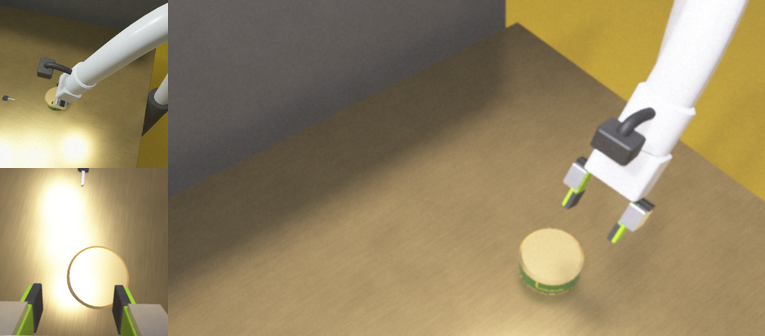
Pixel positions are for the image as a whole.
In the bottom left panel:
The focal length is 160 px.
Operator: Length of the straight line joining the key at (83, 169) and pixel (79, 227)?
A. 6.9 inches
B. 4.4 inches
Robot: B
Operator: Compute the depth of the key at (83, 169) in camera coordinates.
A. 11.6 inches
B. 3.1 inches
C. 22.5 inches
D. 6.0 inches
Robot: A
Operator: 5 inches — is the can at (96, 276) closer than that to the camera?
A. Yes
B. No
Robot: B
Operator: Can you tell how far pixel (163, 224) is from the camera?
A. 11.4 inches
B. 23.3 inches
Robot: A
